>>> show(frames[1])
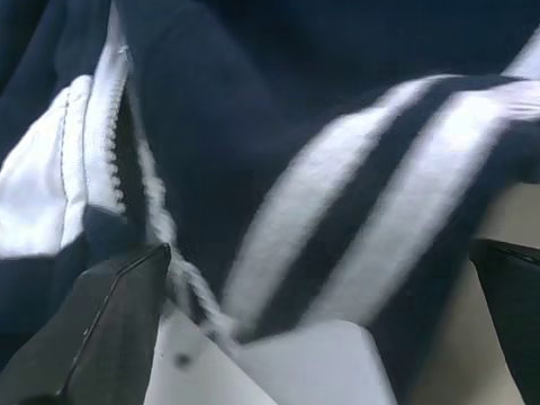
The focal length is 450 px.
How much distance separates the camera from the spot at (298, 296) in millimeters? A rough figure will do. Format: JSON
{"result_mm": 100}

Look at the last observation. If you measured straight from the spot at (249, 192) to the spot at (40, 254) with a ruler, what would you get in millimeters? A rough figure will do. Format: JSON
{"result_mm": 67}

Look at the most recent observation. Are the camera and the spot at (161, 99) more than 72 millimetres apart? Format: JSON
{"result": true}

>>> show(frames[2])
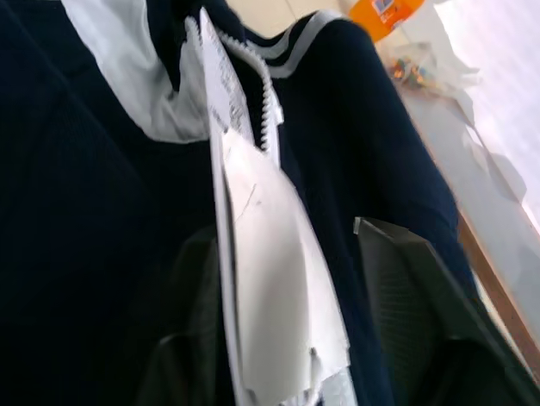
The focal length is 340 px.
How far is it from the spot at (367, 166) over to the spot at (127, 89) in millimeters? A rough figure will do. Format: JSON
{"result_mm": 128}

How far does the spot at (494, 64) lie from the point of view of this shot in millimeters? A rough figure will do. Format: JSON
{"result_mm": 563}

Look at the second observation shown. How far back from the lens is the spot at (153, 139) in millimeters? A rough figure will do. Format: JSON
{"result_mm": 138}

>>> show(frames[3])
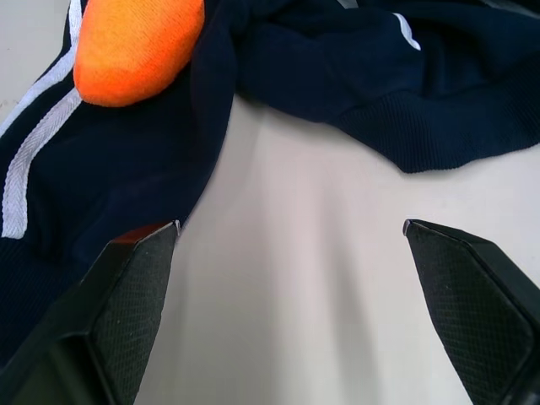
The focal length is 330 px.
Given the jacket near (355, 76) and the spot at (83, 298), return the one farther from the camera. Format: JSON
{"result": "jacket near (355, 76)"}

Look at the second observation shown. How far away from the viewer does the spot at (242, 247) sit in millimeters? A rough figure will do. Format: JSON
{"result_mm": 86}

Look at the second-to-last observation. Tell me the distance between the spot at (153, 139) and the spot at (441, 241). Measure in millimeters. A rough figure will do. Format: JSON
{"result_mm": 147}

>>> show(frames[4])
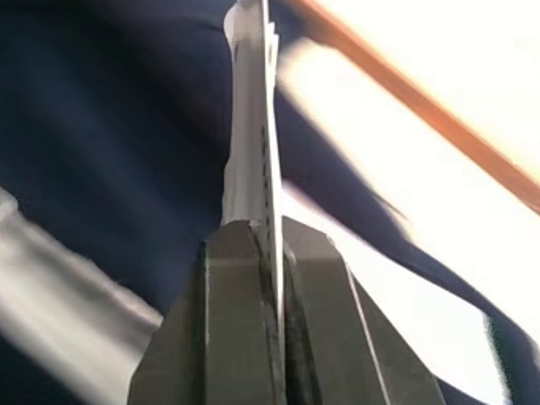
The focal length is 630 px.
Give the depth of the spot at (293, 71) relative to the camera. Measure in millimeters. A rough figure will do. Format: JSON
{"result_mm": 365}

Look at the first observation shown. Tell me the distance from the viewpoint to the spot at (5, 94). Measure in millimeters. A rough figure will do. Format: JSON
{"result_mm": 168}

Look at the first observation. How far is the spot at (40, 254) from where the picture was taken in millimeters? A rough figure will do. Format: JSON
{"result_mm": 126}

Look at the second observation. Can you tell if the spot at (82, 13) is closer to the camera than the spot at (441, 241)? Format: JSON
{"result": true}

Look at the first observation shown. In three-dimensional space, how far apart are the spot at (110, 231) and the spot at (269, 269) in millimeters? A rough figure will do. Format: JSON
{"result_mm": 44}

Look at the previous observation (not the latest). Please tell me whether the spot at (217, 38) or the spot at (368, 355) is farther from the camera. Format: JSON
{"result": "spot at (217, 38)"}

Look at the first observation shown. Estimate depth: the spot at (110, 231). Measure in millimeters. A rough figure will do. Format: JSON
{"result_mm": 115}

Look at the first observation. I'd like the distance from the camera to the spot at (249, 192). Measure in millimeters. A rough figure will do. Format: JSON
{"result_mm": 104}

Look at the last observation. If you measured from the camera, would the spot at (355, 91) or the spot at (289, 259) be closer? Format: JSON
{"result": "spot at (289, 259)"}

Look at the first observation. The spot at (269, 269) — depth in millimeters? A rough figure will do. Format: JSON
{"result_mm": 102}

